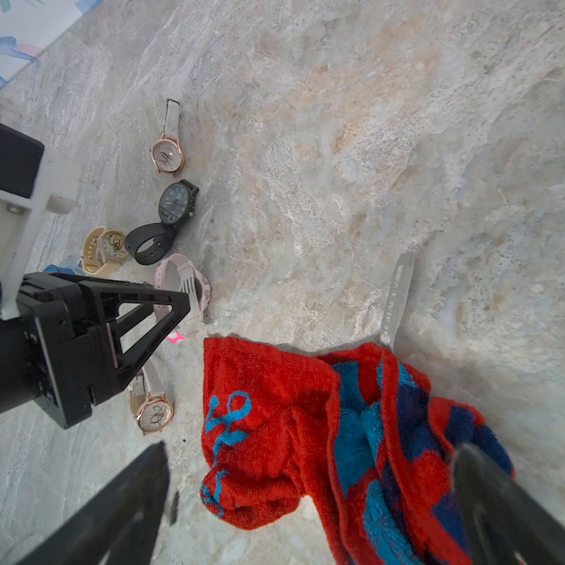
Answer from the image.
- Suppose someone stood far beyond both objects, looking straight back toward the camera. Which would be nearer to them, the pink-strapped watch at (179, 278) or the grey lettered strip at (397, 299)?
- the pink-strapped watch
- Seen by the camera, which item is not farther right, the pink-strapped watch at (179, 278) or the grey lettered strip at (397, 299)?
- the pink-strapped watch
- To push the grey lettered strip at (397, 299) closer to the pink-strapped watch at (179, 278), which way in the camera image should the gripper shove it, left or right?
- left
